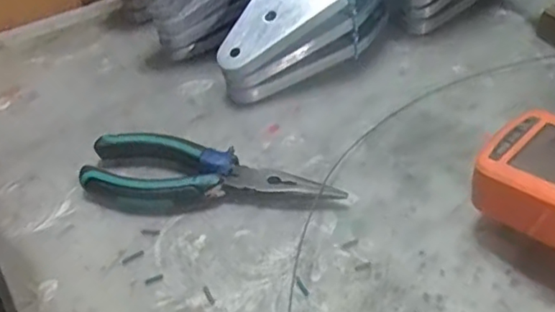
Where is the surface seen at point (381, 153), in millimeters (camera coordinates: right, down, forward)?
(69, -2, 383)

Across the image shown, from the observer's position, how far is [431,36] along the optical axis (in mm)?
484

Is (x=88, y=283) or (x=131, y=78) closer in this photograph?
(x=88, y=283)

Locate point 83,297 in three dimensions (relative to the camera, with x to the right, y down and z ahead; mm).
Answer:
(-105, 76, 311)

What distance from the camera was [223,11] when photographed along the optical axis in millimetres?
451

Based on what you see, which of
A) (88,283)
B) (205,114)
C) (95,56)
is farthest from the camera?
(95,56)

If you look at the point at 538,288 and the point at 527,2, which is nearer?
the point at 538,288

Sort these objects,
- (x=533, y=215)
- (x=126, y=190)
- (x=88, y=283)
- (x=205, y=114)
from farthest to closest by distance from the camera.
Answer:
(x=205, y=114) → (x=126, y=190) → (x=88, y=283) → (x=533, y=215)

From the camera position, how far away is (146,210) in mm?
347

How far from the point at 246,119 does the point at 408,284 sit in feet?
0.562

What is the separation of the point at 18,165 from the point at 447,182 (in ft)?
0.913

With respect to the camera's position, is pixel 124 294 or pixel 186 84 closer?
pixel 124 294

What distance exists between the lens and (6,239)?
337 mm

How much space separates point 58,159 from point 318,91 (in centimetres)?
19.0

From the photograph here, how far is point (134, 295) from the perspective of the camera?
30.9 cm

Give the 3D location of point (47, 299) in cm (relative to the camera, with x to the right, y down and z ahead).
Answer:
(-12.4, 7.7, 31.1)

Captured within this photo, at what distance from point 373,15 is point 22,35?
0.301 metres

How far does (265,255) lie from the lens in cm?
32.6

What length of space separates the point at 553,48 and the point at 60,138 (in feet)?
1.251

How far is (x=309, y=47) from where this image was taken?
41.6 cm

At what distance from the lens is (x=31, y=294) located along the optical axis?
0.310m

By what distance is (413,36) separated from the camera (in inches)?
19.03
